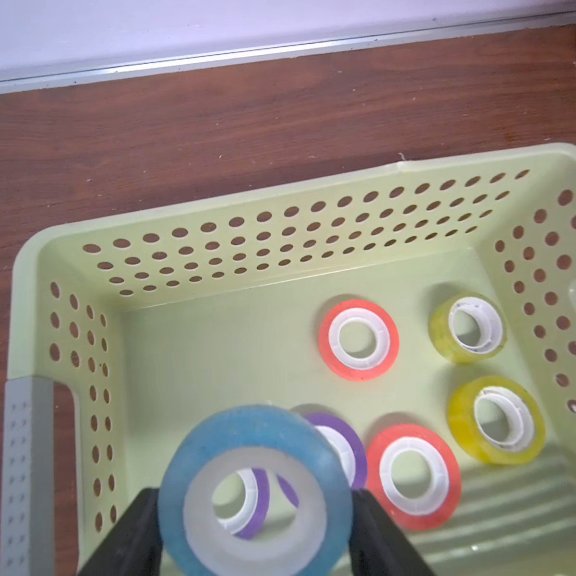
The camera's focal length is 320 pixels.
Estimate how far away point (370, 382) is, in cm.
21.4
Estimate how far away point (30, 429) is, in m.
0.124
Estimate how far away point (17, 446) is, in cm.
12.2
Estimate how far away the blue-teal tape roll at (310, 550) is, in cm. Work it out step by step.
Real size ≈ 4.7 cm
Edges: (160, 490), (350, 490)
Size in pixels = 350 - 160 = 190 px
Distance from the camera = focal length · real size / size in pixels = 320 · 4.7 / 190 = 7.9 cm
